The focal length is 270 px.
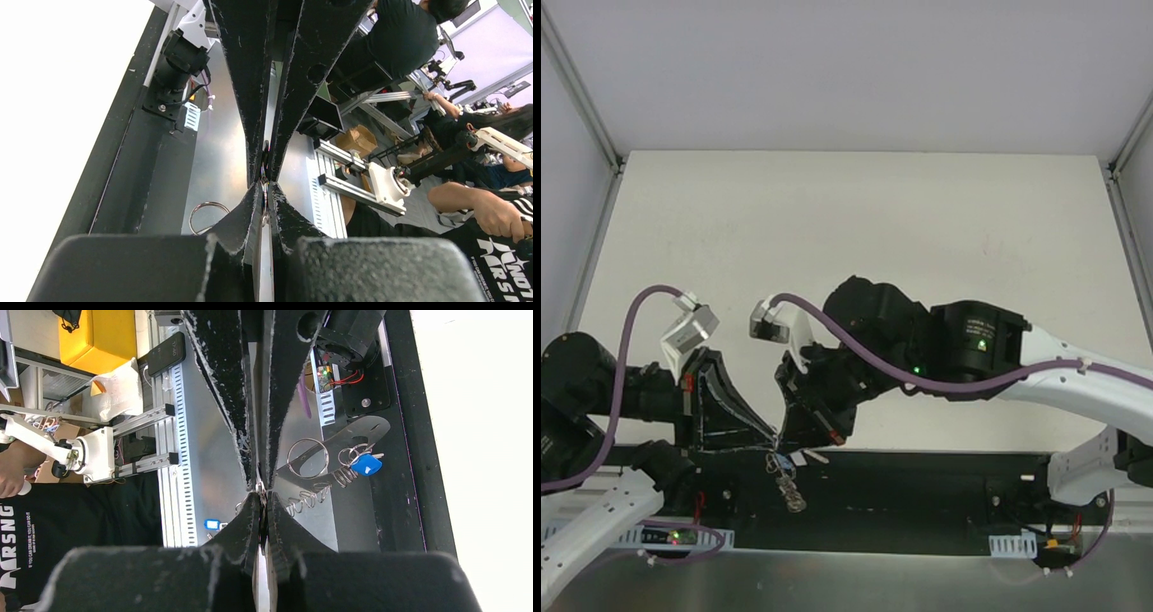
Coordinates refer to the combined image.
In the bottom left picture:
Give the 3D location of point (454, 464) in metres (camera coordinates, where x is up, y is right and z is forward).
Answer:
(-0.002, 0.259, 0.371)

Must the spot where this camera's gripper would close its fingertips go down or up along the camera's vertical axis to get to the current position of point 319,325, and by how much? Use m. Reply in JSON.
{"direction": "up", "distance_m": 0.065}

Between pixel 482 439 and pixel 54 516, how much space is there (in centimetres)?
105.7

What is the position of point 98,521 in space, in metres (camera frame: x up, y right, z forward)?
(-0.191, -0.547, 0.869)

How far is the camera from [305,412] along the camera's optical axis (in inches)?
19.34

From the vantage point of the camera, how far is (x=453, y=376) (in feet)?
1.228

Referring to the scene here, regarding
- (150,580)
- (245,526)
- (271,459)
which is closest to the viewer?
(150,580)

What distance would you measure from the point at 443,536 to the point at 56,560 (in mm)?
985

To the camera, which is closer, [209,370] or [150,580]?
[150,580]

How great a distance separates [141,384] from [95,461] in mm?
1530

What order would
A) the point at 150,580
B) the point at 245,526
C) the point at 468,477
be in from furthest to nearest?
the point at 468,477, the point at 245,526, the point at 150,580

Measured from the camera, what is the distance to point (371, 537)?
1.397ft

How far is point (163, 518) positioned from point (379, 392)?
579mm

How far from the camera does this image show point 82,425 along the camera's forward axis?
2.247 meters

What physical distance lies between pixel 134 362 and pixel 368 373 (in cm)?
214.0

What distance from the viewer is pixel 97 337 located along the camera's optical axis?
186.1 cm

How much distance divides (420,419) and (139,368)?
7.247 ft

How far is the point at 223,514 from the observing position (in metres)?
0.590

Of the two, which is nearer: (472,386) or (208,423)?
(472,386)

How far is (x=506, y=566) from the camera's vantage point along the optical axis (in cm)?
34.0

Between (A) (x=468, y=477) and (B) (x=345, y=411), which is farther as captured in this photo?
(B) (x=345, y=411)

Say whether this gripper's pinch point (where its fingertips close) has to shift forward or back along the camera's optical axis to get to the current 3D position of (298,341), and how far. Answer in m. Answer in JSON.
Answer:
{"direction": "back", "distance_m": 0.054}

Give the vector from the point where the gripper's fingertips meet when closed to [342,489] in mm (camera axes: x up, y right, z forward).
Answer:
(-26, 127, 304)

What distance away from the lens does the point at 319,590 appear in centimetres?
3.0

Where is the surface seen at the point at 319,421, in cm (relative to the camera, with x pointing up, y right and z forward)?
(7.3, 9.2, 47.8)

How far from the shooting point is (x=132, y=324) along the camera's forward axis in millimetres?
2094

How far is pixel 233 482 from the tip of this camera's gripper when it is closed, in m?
0.435
